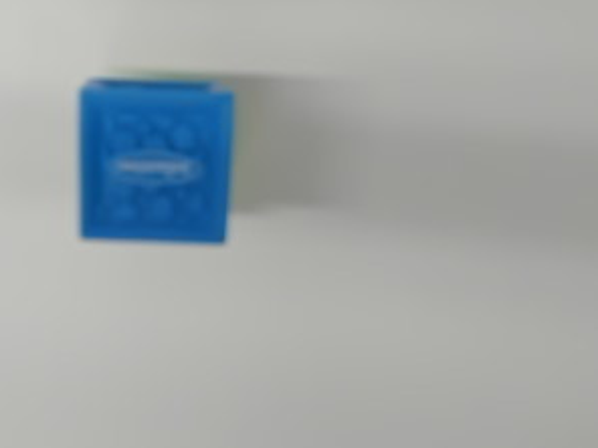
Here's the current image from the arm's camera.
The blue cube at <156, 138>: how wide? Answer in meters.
0.05m
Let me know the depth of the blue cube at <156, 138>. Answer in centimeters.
36cm
